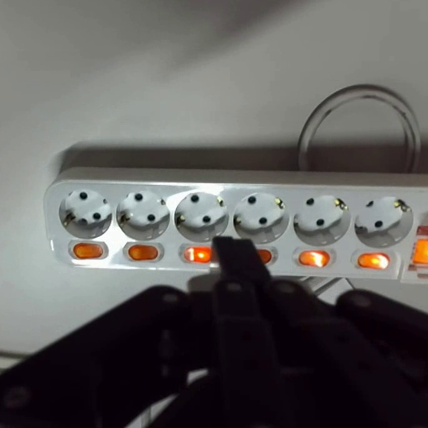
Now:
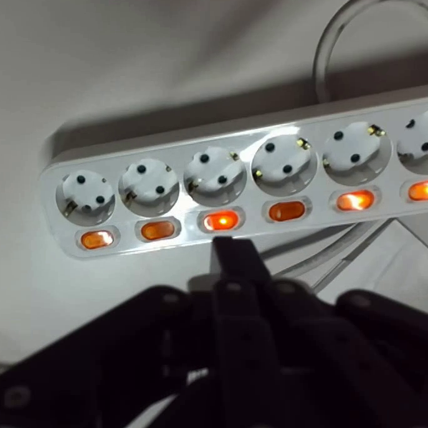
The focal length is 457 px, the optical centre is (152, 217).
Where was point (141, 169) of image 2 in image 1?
[138, 197]
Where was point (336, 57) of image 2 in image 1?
[319, 134]
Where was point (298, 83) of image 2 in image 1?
[284, 149]
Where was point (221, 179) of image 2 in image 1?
[205, 219]
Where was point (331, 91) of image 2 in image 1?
[311, 161]
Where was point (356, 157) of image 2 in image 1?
[320, 221]
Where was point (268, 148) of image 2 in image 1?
[250, 200]
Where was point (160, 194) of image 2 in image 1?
[150, 221]
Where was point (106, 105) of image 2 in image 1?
[118, 135]
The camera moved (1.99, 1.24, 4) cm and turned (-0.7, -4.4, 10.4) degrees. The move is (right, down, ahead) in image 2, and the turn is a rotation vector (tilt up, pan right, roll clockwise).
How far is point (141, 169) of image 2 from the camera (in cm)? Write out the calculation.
Same point in image 1: (138, 197)
Lens distortion: small
With the camera's turn undone = (138, 197) rotated by (0.7, 4.4, -10.4) degrees = (169, 191)
Shift in x = 169 - 141 = 28 px
Pixels from centre = 169 - 152 = 17 px
Depth = (focal length * move right - pixels from centre * move ahead) / shift = (457 * 1.99 - 17 * 4) / 28 = (909.43 - 68) / 28 = 841.43 / 28 = 30.1 cm
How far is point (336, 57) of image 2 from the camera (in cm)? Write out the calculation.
Same point in image 1: (319, 134)
Lens distortion: small
With the camera's turn undone = (319, 134) rotated by (0.7, 4.4, -10.4) degrees = (341, 93)
Shift in y = 93 - 57 = 36 px
Pixels from centre = 93 - 217 = -124 px
Depth = (focal length * move down - pixels from centre * move ahead) / shift = (457 * 1.24 - (-124) * 4) / 36 = (566.68 - (-496)) / 36 = 1062.68 / 36 = 29.5 cm
